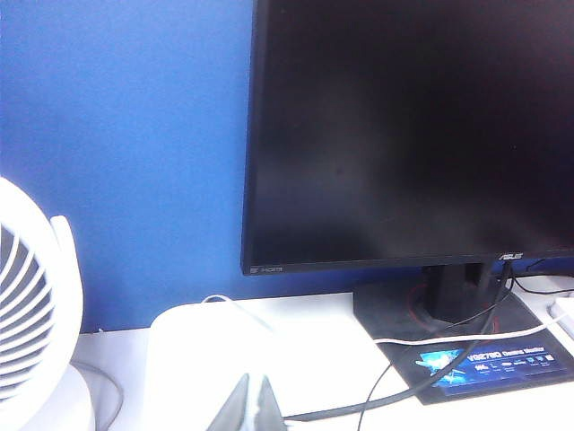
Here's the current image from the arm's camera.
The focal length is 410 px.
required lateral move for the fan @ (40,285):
left
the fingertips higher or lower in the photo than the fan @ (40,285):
lower
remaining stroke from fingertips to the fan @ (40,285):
16.1 cm
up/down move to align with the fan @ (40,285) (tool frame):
down 10.1 cm
